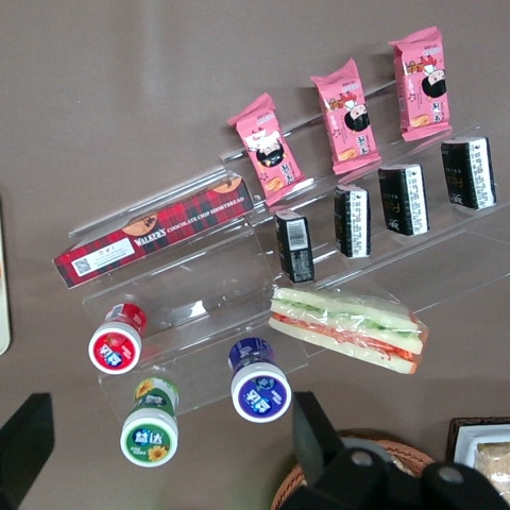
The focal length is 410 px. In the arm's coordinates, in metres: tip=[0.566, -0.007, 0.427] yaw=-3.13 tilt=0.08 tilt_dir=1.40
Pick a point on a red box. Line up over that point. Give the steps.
Red box: at (85, 260)
Spot straight below the gripper: (200, 231)
Offset right in the picture ~ -0.131 m
Offset up in the picture ~ -0.015 m
Picture right, in the arm's axes = (cos(yaw), sin(yaw)) = (cos(-3.13), sin(-3.13)) = (-1.000, -0.012)
Picture up, in the arm's axes = (-sin(yaw), cos(yaw)) = (0.012, -1.000)
Move = offset right * picture right + offset up * picture up = -0.131 * (-1.000, -0.012) + (-0.015) * (0.012, -1.000) = (0.131, 0.017) m
Target = tip + move = (0.566, -0.007) + (0.131, 0.017) = (0.697, 0.010) m
Distance to move = sqrt(0.131**2 + 0.017**2) = 0.132 m
Lined up already (within 0.02 m)? 0.132 >= 0.02, so no
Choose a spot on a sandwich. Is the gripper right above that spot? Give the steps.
Sandwich: at (373, 329)
Spot straight below the gripper: (200, 231)
Offset right in the picture ~ 0.158 m
Offset up in the picture ~ -0.059 m
Picture right, in the arm's axes = (cos(yaw), sin(yaw)) = (cos(-3.13), sin(-3.13)) = (-1.000, -0.012)
Picture up, in the arm's axes = (-sin(yaw), cos(yaw)) = (0.012, -1.000)
Move = offset right * picture right + offset up * picture up = 0.158 * (-1.000, -0.012) + (-0.059) * (0.012, -1.000) = (-0.159, 0.057) m
Target = tip + move = (0.566, -0.007) + (-0.159, 0.057) = (0.407, 0.050) m
Distance to move = sqrt((-0.159)**2 + 0.057**2) = 0.169 m
Lined up (within 0.02 m)? 0.169 >= 0.02, so no
